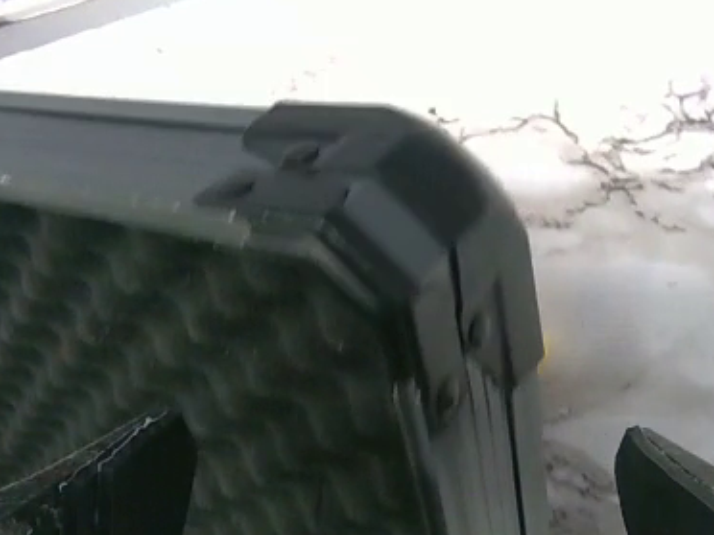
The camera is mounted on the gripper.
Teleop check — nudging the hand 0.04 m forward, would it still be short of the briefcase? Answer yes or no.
yes
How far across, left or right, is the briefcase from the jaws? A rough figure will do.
0.10 m to the left
